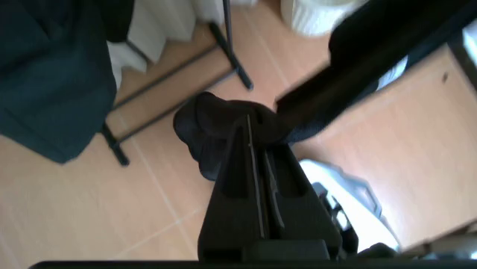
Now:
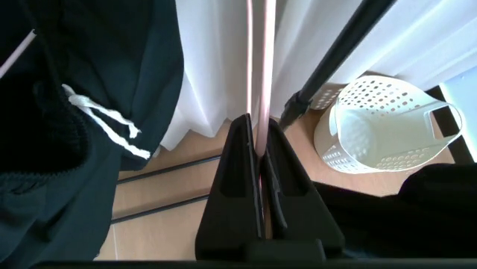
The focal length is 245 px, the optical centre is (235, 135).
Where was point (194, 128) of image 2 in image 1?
[170, 34]
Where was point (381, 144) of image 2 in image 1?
out of view
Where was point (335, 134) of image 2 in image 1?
out of view
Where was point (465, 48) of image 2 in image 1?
out of view
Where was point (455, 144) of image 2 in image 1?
out of view
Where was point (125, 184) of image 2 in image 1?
[128, 103]
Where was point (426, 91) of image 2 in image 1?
out of view
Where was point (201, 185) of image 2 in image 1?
[193, 84]
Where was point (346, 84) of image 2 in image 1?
out of view
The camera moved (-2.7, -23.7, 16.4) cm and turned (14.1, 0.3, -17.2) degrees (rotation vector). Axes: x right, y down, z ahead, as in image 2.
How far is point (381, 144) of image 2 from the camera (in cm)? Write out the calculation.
Match in image 1: out of view, so can't triangulate
Estimated depth: about 113.6 cm
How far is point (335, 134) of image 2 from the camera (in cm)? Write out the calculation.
Match in image 1: out of view, so can't triangulate
Estimated depth: about 89.1 cm
